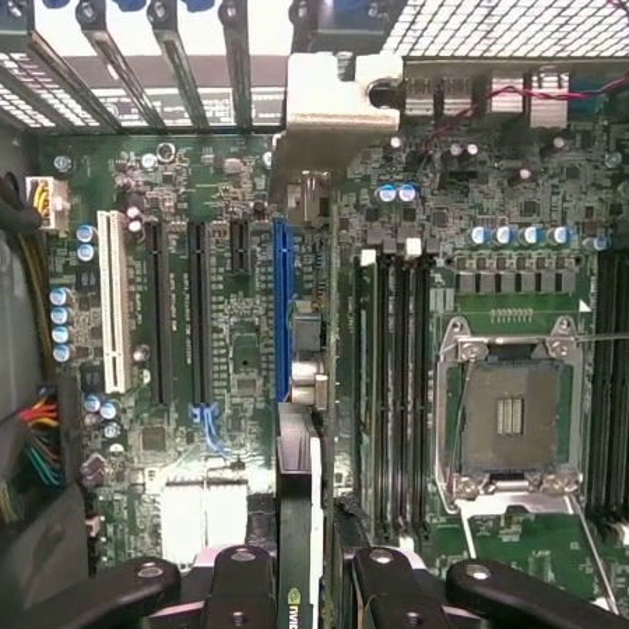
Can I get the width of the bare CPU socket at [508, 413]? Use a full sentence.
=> The real width of the bare CPU socket at [508, 413] is roughly 2.0 in.
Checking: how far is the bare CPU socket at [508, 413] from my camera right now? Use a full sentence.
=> The z-distance from the camera to the bare CPU socket at [508, 413] is 11.1 in.
